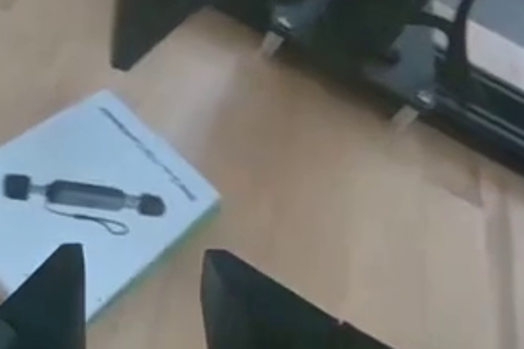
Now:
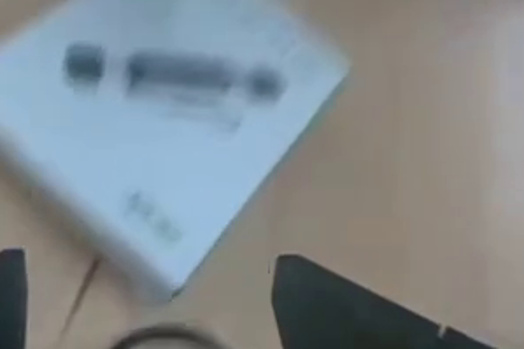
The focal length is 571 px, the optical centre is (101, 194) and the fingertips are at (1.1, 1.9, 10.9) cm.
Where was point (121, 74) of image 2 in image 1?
[43, 196]
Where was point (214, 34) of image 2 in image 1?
[115, 168]
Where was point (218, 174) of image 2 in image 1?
[106, 267]
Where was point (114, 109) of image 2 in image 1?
[36, 218]
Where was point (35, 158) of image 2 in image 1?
out of view
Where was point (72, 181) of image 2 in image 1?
out of view
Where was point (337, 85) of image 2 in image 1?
[209, 208]
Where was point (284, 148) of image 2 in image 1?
[163, 249]
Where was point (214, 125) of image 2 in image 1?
[108, 232]
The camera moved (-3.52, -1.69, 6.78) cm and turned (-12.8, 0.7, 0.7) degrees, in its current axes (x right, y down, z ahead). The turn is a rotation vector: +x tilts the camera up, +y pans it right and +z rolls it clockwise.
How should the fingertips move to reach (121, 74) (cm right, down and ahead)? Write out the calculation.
Match in image 1: (43, 196)
Lens distortion: small
With the camera's turn undone = (43, 196) rotated by (12.8, -0.7, -0.7) degrees = (34, 67)
Parallax in x = 34 − 121 = -87 px
Pixels from centre = 34 − 101 = -67 px
Depth = (focal length × move right − pixels from centre × move ahead) / parallax = (571 × (-3.52) − (-67) × 6.78) / (-87) = (-2009.92 − (-454.26)) / (-87) = -1555.66 / (-87) = 17.9 cm
Right of the camera = (x − centre x) × depth / focal length = (121 − 101) × 17.9 / 571 = 0.6 cm
Down from the camera = (y − centre y) × depth / focal length = (74 − 194) × 17.9 / 571 = -3.8 cm
Offset = (right, down, depth) − fingertips = (0.6, -3.8, 17.9) − (1.1, 1.9, 10.9) = (-0.5, -5.7, 7.0) cm
If I closed now, would that point be between the fingertips? no
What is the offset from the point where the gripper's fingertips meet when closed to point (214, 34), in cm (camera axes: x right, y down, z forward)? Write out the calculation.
Match in image 1: (115, 168)
Lens distortion: small
With the camera's turn undone = (115, 168) rotated by (12.8, -0.7, -0.7) degrees = (107, 37)
Parallax in x = 107 − 214 = -107 px
Pixels from centre = 107 − 101 = 6 px
Depth = (focal length × move right − pixels from centre × move ahead) / parallax = (571 × (-3.52) − 6 × 6.78) / (-107) = (-2009.92 − 40.68) / (-107) = -2050.6 / (-107) = 19.2 cm
Right of the camera = (x − centre x) × depth / focal length = (214 − 101) × 19.2 / 571 = 3.8 cm
Down from the camera = (y − centre y) × depth / focal length = (34 − 194) × 19.2 / 571 = -5.4 cm
Offset = (right, down, depth) − fingertips = (3.8, -5.4, 19.2) − (1.1, 1.9, 10.9) = (2.7, -7.3, 8.3) cm
If I closed now, would that point be between the fingertips? no
